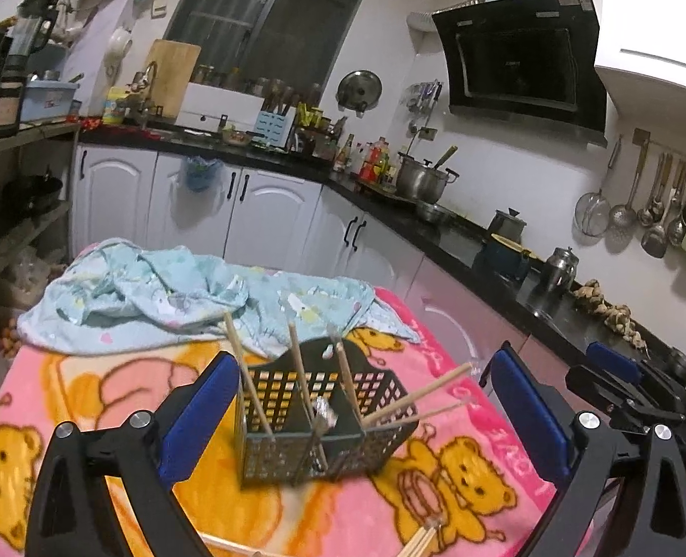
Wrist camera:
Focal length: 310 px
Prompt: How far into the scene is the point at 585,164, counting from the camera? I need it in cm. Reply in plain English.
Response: Looks like 85.0 cm.

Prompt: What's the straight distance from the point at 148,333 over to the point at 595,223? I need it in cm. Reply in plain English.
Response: approx 127.7 cm

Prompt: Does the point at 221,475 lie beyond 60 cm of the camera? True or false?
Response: false

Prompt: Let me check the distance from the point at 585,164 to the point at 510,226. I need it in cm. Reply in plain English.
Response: Straight line: 41.5 cm.

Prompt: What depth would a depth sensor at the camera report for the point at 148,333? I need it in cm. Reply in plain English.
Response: Maybe 40.0 cm.

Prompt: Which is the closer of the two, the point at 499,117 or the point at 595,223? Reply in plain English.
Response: The closer one is the point at 595,223.

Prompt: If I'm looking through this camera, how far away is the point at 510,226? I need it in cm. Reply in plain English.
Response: That's 104.0 cm.

